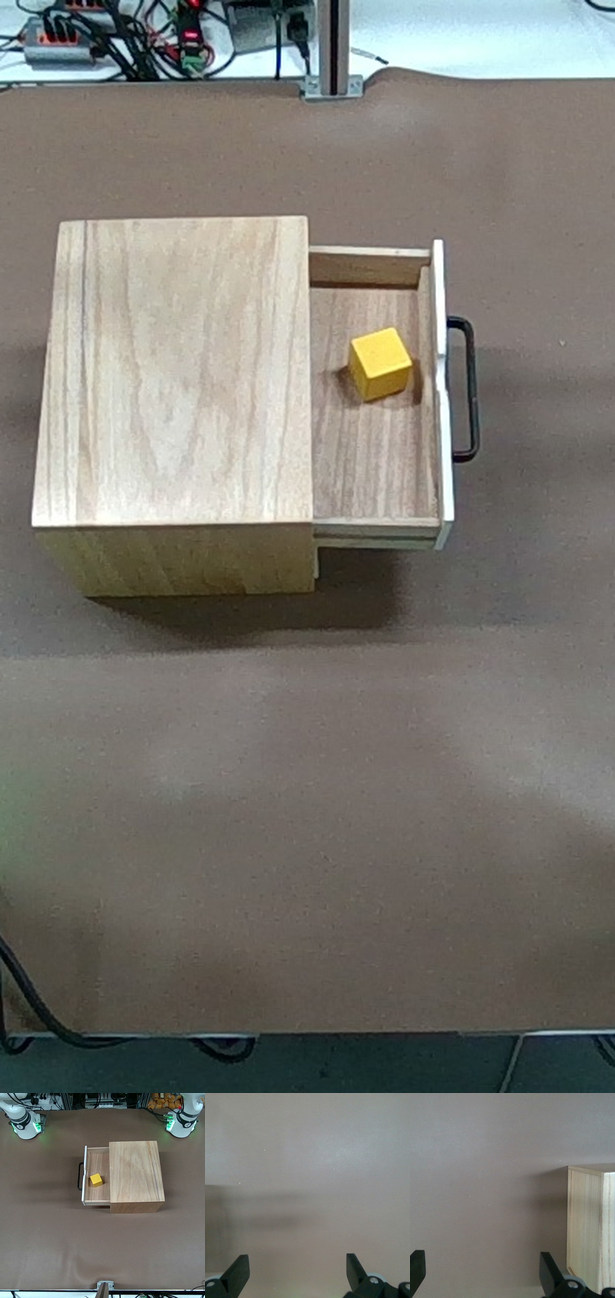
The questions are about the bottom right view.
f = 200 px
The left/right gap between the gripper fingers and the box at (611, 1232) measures 26 centimeters right.
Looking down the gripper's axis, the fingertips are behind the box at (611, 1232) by 25 centimeters.
